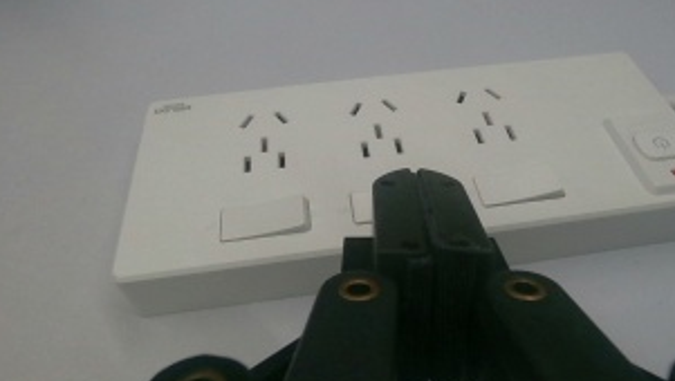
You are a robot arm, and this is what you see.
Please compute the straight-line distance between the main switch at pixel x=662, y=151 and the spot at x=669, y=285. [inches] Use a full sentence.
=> The main switch at pixel x=662, y=151 and the spot at x=669, y=285 are 2.0 inches apart.
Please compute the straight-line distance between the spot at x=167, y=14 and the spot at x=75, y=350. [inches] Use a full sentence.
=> The spot at x=167, y=14 and the spot at x=75, y=350 are 8.1 inches apart.
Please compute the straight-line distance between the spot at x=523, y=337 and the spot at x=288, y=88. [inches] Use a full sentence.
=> The spot at x=523, y=337 and the spot at x=288, y=88 are 6.8 inches apart.
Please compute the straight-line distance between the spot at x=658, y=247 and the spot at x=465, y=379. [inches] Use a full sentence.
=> The spot at x=658, y=247 and the spot at x=465, y=379 are 5.7 inches apart.
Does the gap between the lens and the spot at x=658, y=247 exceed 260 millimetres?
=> No.
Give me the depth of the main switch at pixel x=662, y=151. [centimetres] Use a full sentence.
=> The main switch at pixel x=662, y=151 appears at a camera distance of 17.6 centimetres.
